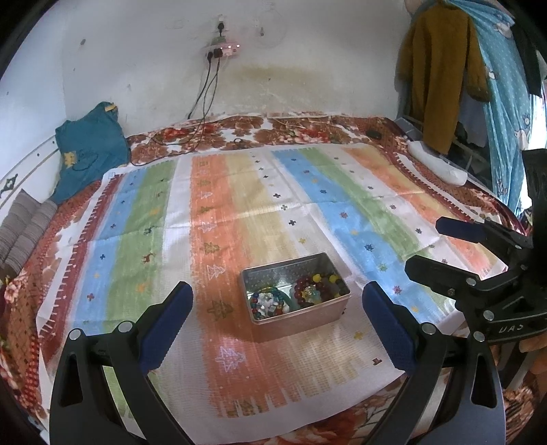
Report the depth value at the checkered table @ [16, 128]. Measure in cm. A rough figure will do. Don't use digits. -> no checkered table in view
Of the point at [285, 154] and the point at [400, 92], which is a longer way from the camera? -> the point at [400, 92]
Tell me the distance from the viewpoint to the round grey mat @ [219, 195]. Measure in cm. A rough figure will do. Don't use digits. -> round grey mat not found
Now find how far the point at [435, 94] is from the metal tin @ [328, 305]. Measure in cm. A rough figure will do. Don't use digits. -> one hundred twenty-three centimetres
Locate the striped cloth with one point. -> [219, 212]
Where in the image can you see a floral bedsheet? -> [280, 130]
